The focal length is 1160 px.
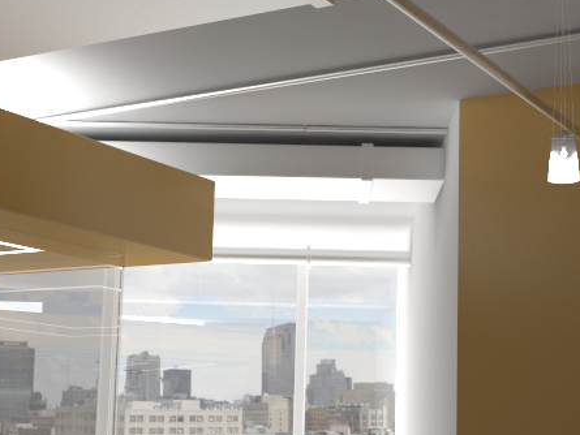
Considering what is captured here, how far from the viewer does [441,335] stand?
10179 millimetres

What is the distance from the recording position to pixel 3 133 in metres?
7.95

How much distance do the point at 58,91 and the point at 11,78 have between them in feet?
1.42

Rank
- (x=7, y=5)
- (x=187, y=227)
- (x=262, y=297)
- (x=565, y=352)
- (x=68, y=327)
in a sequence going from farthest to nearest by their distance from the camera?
(x=262, y=297), (x=187, y=227), (x=68, y=327), (x=565, y=352), (x=7, y=5)

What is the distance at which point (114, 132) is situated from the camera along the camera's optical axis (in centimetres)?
1053

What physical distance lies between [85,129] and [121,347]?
23.3 feet

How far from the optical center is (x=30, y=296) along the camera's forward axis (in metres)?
8.73

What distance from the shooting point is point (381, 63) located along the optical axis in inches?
330

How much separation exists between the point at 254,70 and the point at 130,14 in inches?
98.3

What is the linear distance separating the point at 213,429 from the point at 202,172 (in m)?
7.29

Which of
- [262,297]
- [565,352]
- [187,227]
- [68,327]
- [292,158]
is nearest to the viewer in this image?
[565,352]

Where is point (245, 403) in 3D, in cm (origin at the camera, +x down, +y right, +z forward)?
(272, -65, 1682)

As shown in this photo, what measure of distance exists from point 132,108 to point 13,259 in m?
1.71

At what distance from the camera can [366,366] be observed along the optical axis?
1685 centimetres

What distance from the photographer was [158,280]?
17.2m

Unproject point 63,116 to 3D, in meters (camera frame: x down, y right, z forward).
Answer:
(-0.86, -1.94, 9.95)

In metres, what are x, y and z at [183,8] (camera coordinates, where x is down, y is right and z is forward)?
(-1.09, -0.56, 6.11)

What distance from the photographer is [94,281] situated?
30.7 ft

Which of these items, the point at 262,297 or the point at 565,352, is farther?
the point at 262,297

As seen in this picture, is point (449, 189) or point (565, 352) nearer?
point (565, 352)

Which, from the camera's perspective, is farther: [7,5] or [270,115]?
[270,115]

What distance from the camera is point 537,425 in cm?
841

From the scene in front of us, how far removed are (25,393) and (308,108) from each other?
323 centimetres
